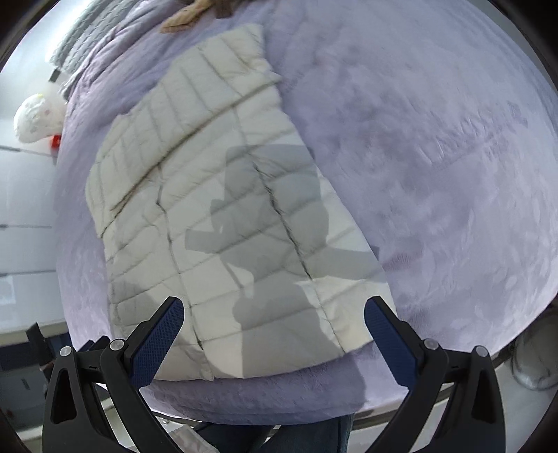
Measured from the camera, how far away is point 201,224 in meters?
0.28

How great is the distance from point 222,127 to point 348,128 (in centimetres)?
17.1

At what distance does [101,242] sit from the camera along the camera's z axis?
1.436 ft

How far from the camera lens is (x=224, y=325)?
23.9 cm

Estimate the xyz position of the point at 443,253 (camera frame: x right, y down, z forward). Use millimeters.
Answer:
(182, 16, 180)

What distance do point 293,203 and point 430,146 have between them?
184 mm

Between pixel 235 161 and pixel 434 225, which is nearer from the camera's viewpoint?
pixel 434 225

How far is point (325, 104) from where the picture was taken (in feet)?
0.75

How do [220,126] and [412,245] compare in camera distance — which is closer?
[412,245]

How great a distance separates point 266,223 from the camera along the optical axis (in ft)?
0.81

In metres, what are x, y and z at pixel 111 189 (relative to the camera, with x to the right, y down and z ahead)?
(-0.371, -0.111, 0.369)

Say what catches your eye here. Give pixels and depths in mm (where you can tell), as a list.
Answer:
- jacket (226, 216): 264 mm
- white rounded bag (37, 117)

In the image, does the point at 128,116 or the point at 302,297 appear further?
the point at 128,116

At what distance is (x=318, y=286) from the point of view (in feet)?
0.71

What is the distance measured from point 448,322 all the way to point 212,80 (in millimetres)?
469

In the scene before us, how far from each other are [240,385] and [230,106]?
0.41 meters

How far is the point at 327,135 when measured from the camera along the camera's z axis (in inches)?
9.15

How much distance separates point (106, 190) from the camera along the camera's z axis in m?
0.38
